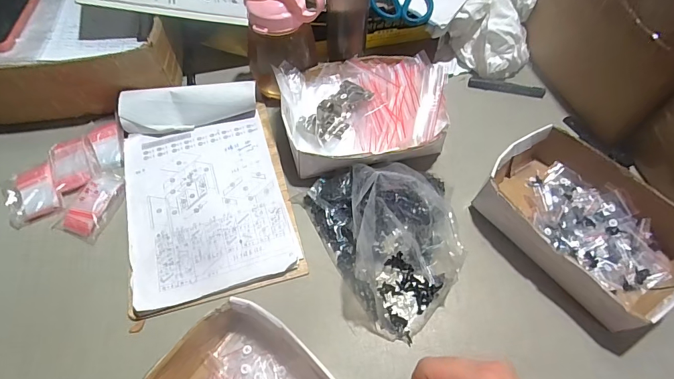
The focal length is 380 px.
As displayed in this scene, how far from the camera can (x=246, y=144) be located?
60.0 centimetres

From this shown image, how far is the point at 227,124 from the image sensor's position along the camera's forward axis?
2.043 feet

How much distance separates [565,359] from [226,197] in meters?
0.48

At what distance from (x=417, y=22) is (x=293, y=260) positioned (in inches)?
17.44

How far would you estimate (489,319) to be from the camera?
482 millimetres

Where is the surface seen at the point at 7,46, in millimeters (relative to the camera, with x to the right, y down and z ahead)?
(-458, -199, 533)

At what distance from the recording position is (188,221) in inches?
20.93

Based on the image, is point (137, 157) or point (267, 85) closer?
point (137, 157)

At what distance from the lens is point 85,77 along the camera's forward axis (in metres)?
0.56

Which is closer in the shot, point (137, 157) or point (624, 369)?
point (624, 369)

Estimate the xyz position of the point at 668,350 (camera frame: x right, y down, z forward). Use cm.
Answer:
(39.6, 19.3, 45.9)

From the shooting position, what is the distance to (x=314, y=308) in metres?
0.48

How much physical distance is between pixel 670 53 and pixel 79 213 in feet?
2.71

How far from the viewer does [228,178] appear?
568mm

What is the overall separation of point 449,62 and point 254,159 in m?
0.42

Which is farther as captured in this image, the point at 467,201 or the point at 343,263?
the point at 467,201

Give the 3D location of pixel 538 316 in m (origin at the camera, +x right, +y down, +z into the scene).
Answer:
(0.254, 0.160, 0.482)

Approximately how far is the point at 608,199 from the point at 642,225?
2.03 inches

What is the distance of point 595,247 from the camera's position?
51.9 centimetres

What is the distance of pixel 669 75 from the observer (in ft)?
1.75

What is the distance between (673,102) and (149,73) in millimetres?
774
